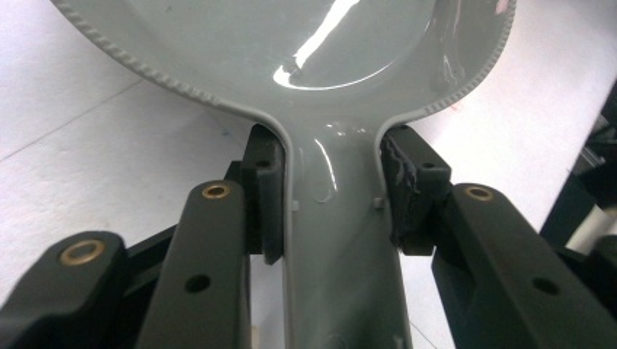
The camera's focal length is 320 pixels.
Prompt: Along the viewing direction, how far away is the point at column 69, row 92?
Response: approx. 0.131 m

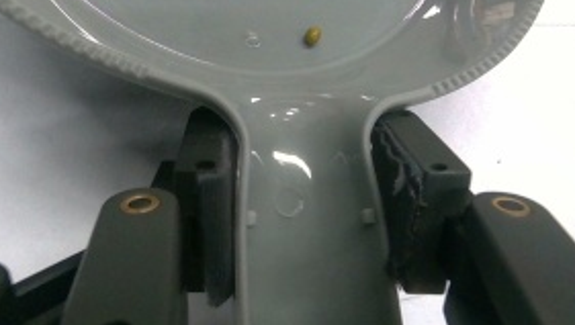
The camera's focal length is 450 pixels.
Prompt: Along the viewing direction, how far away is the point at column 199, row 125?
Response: approx. 0.093 m

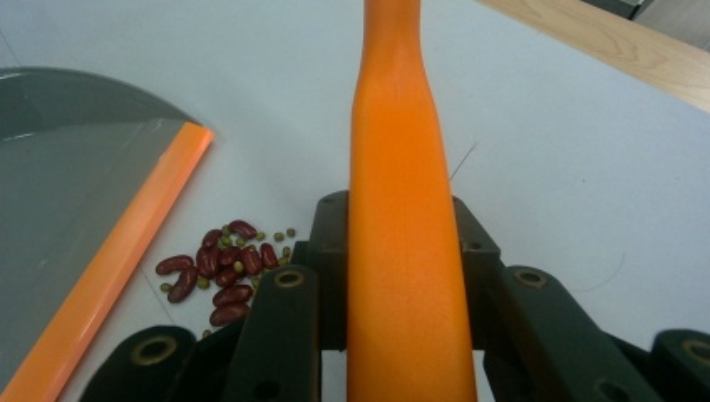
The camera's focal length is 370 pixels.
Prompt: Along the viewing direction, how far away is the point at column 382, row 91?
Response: approx. 0.099 m

